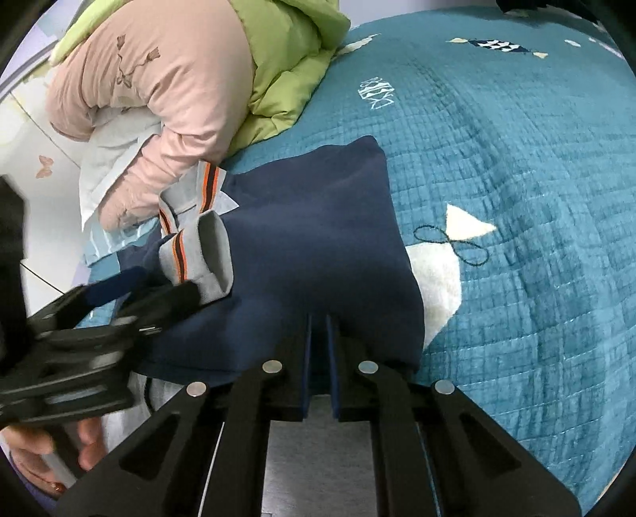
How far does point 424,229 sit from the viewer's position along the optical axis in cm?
14.0

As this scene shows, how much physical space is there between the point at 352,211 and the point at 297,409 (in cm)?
13.4

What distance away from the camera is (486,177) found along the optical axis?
0.429 feet

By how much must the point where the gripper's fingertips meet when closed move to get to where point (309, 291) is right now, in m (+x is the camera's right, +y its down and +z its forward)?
(-0.007, -0.018, 0.014)

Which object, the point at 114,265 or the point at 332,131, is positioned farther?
the point at 114,265

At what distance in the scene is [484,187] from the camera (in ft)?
0.42

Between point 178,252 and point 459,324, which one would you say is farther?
point 178,252

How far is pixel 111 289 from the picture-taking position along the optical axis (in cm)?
13.2

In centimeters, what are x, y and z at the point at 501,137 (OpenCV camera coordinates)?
(14.1, -9.4, 13.2)

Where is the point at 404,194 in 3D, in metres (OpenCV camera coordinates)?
(0.058, -0.045, 0.157)

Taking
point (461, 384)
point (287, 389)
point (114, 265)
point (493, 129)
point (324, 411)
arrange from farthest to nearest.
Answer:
point (114, 265) > point (493, 129) > point (324, 411) > point (461, 384) > point (287, 389)

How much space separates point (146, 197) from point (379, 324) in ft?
1.26

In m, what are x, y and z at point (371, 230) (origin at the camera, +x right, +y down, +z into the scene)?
(0.033, -0.018, 0.151)

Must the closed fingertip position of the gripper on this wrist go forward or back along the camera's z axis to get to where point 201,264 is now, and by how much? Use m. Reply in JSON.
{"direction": "forward", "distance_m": 0.034}

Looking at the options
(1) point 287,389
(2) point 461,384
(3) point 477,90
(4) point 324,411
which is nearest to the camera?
(1) point 287,389

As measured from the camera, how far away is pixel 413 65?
0.762 feet

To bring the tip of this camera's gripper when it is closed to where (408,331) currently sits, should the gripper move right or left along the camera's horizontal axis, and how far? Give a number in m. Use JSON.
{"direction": "right", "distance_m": 0.043}

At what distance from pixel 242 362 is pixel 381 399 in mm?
112

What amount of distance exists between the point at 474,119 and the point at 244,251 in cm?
22.2

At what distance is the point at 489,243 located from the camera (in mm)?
116

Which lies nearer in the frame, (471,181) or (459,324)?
(459,324)

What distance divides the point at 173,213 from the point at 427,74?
0.39 m

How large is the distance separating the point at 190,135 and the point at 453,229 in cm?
27.4

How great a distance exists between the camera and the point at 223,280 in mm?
173

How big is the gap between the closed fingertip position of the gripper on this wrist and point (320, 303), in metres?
0.01

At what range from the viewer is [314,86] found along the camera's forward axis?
11.73 inches

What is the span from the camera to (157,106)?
0.20 m
